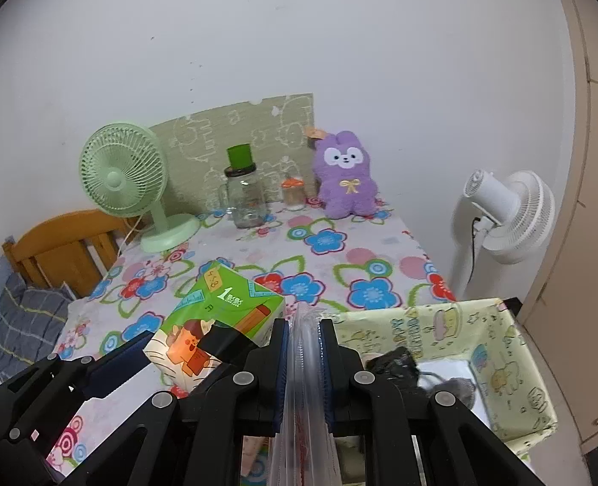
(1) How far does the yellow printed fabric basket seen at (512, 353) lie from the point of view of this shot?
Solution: 16 cm
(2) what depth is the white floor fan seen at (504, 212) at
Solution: 54 cm
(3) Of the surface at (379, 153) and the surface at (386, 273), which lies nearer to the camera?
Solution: the surface at (386, 273)
